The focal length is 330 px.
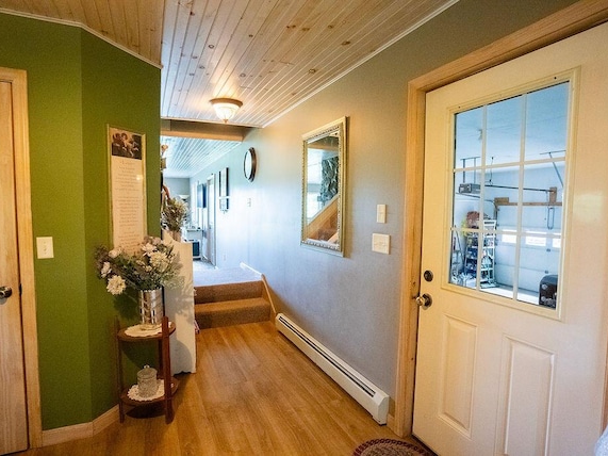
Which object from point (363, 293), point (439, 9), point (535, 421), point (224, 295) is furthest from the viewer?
point (224, 295)

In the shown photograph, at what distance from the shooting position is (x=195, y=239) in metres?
8.90

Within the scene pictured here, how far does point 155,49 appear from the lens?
80.3 inches

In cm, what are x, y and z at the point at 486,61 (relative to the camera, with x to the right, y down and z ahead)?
(79, -73, 146)

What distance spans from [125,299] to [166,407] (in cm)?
72

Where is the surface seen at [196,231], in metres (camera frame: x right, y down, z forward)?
(-2.88, 0.10, 8.77)

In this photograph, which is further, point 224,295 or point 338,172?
point 224,295

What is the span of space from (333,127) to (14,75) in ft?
6.37

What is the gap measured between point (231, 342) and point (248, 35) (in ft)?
8.89

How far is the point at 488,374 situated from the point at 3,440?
250 cm

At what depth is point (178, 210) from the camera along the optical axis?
118 inches

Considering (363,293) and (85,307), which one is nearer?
(85,307)

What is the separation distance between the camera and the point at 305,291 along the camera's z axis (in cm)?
320

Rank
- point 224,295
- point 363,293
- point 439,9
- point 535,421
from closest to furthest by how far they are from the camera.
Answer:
point 535,421 → point 439,9 → point 363,293 → point 224,295

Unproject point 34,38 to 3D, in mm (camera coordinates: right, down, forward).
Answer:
(-1382, -969, 1664)

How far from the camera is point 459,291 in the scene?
5.52ft

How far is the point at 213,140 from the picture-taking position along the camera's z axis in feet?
15.2

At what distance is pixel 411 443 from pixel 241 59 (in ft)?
8.55

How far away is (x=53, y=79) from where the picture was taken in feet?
5.62

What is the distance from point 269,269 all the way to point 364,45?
2720 millimetres

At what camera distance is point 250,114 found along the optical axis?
3.61 m

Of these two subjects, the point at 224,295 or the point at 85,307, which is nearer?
the point at 85,307

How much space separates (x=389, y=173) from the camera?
2045 millimetres
